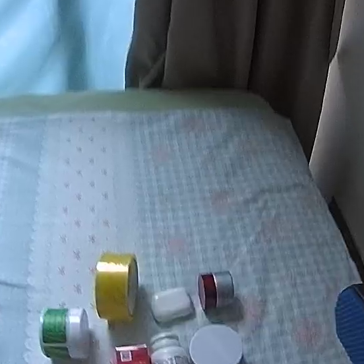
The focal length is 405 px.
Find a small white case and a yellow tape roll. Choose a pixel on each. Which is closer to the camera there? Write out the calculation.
Small white case: at (172, 304), depth ≈ 53.9 cm
Yellow tape roll: at (117, 286), depth ≈ 48.8 cm
Compare the depths: 48.8 < 53.9
Closer: yellow tape roll
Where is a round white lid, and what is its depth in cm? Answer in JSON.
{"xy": [215, 352], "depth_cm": 47.6}
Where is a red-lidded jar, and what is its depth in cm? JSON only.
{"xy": [216, 289], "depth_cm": 52.5}
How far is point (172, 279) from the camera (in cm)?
58.3
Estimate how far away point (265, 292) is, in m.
0.561
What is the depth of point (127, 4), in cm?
100.3
